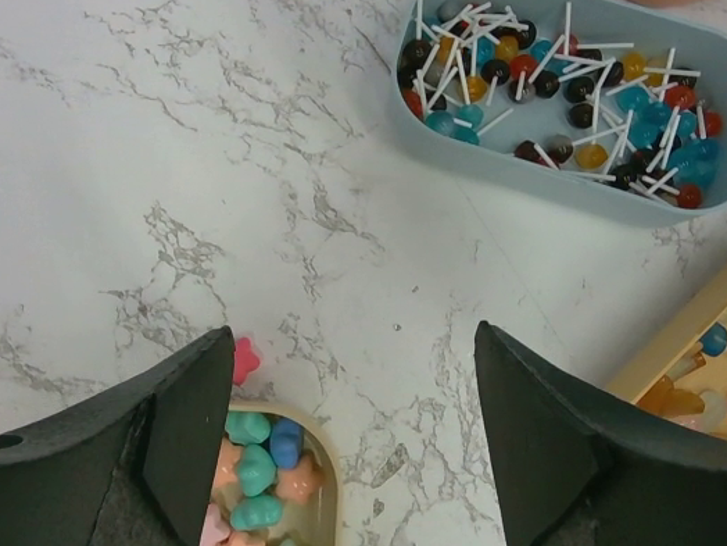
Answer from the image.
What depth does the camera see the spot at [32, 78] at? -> Roughly 303 mm.
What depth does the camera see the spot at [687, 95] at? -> Roughly 296 mm.
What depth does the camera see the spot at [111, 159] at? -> Roughly 298 mm.
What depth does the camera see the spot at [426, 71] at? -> Roughly 285 mm.
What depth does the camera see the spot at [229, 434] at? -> Roughly 263 mm.
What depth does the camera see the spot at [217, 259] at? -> Roughly 293 mm.
